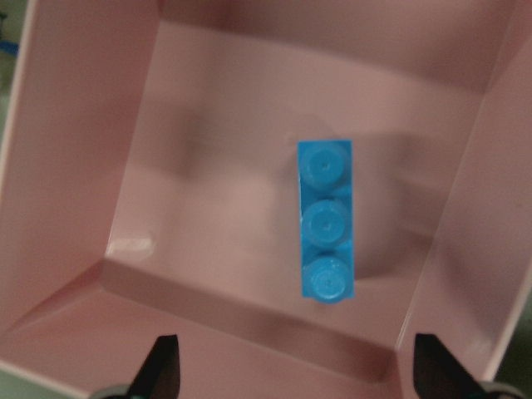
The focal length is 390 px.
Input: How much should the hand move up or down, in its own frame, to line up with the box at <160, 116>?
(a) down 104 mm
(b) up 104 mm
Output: b
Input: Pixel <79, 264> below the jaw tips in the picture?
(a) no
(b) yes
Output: a
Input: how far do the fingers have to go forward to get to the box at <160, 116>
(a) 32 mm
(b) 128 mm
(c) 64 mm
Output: b
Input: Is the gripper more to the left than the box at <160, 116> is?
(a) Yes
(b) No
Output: b
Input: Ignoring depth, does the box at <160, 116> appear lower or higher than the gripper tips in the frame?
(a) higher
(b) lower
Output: a
